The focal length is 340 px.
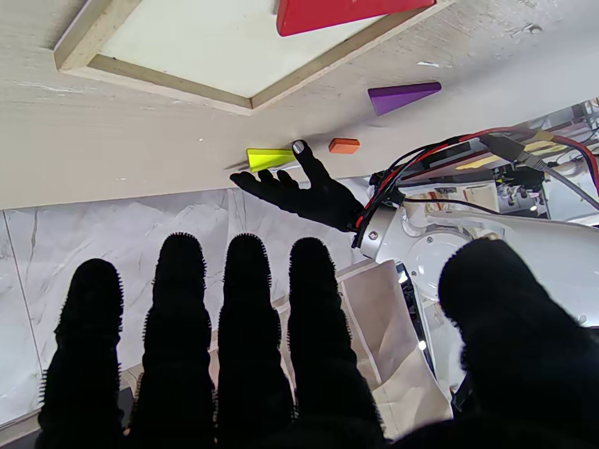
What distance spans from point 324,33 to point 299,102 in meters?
0.11

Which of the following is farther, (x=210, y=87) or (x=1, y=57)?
(x=210, y=87)

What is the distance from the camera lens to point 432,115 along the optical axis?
0.53 metres

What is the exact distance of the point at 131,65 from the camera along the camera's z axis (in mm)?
187

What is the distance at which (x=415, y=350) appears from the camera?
121.8 centimetres

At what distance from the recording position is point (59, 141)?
0.25m

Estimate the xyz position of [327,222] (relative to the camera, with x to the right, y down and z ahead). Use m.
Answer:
(0.037, -0.003, 0.481)

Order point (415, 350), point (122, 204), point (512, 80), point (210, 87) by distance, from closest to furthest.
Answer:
point (210, 87) → point (512, 80) → point (122, 204) → point (415, 350)

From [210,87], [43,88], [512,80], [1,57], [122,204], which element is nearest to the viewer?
[1,57]

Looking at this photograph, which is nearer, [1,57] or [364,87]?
[1,57]

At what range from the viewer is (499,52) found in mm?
350

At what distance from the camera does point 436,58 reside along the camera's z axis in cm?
32.2

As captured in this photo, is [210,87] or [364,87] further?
[364,87]

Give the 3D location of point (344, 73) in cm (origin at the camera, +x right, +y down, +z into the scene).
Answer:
(3.6, -12.7, 29.5)

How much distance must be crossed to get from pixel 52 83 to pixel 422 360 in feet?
4.34

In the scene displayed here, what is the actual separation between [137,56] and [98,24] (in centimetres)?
4.6

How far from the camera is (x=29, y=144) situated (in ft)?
0.79

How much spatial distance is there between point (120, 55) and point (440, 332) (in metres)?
1.85

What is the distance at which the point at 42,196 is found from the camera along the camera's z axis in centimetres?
37.2

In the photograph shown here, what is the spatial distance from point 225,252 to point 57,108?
0.52 m

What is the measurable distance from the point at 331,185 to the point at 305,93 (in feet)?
0.57

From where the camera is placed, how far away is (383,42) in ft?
0.85

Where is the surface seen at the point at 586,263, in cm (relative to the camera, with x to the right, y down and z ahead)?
(27.4, 3.8, 36.7)
